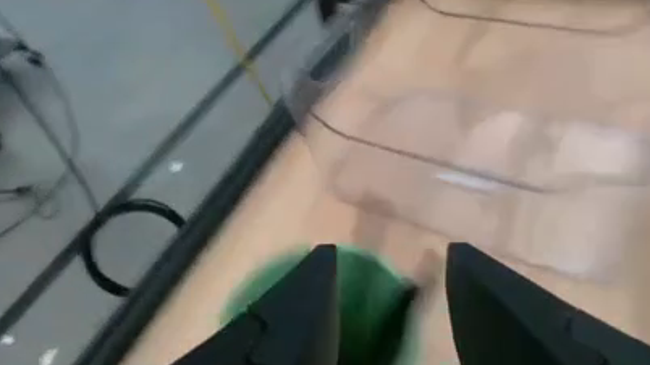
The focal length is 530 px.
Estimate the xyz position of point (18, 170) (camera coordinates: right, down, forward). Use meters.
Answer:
(-1.195, -0.048, 2.067)

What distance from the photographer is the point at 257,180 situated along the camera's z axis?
18.14 inches

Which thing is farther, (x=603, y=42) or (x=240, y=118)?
(x=240, y=118)

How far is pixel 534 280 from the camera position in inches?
13.29

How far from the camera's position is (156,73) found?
2.343 m

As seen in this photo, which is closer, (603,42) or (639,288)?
(639,288)

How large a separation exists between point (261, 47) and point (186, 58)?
36.4cm

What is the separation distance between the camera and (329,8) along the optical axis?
617mm

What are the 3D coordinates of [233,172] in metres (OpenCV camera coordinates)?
(-0.077, -0.009, 0.447)

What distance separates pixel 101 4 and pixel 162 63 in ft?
3.166

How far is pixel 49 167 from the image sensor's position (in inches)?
80.19

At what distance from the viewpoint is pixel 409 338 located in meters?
0.205

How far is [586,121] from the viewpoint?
1.381 feet

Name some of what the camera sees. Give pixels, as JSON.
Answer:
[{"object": "green cup", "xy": [361, 318]}]

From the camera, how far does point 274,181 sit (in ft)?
1.494

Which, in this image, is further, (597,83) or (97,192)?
(97,192)

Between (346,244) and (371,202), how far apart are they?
0.043m

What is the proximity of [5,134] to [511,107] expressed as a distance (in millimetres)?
2381
